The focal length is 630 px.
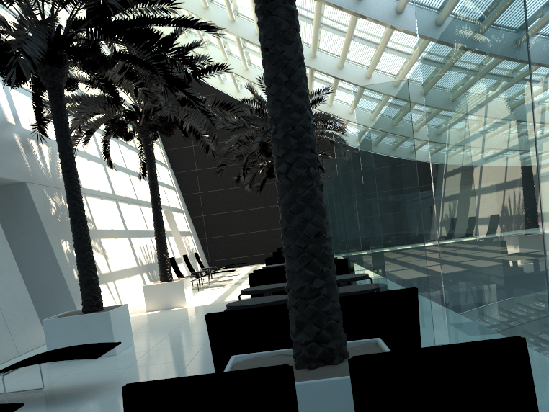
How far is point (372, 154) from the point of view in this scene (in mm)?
5970

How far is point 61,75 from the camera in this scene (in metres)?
9.60

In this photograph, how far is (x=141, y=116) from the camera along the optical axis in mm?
15373

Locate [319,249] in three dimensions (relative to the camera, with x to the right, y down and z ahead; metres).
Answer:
(0.26, 0.25, 3.59)

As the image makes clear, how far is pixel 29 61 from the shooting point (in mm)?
7802

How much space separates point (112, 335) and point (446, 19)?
23.1ft

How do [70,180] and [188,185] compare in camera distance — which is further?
[188,185]

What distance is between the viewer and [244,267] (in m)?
32.3

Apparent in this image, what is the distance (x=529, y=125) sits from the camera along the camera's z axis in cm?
311

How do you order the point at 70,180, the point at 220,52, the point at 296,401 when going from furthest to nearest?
1. the point at 220,52
2. the point at 70,180
3. the point at 296,401

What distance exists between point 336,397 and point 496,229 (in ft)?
3.74

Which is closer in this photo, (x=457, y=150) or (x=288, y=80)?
(x=457, y=150)

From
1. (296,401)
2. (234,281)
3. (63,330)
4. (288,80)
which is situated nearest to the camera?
(296,401)

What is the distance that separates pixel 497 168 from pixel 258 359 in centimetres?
185

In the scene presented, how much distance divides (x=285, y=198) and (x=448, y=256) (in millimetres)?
1002

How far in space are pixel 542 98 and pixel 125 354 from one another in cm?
719

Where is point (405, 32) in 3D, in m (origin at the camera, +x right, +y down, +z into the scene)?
(3.06, -3.98, 15.52)

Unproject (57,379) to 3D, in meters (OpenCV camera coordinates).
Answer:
(-2.70, 2.13, 7.54)

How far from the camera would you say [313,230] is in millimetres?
3586

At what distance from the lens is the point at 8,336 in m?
9.98

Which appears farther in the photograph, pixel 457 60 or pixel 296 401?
pixel 457 60

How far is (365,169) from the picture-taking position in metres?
5.97

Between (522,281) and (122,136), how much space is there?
517 inches
